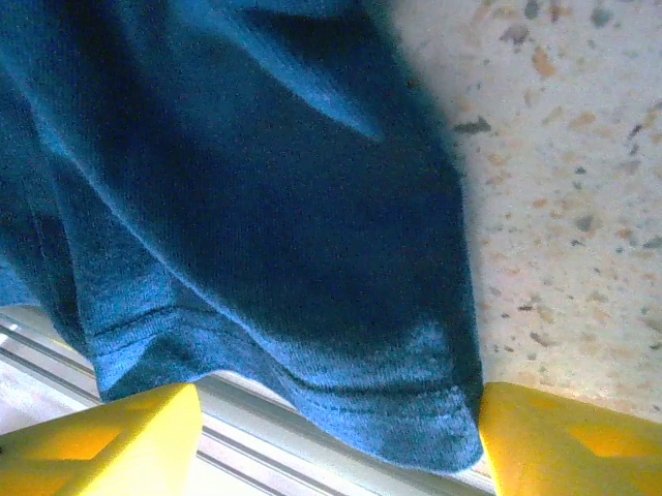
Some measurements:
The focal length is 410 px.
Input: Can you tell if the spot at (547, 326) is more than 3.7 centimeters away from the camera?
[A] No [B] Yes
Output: B
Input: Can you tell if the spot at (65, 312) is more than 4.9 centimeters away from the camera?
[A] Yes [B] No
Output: A
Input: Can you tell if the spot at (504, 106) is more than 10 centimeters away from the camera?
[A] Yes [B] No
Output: B
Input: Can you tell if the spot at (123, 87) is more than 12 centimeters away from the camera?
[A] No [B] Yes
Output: A
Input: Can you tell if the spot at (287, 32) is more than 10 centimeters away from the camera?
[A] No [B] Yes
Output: A
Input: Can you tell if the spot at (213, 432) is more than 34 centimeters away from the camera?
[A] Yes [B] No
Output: B
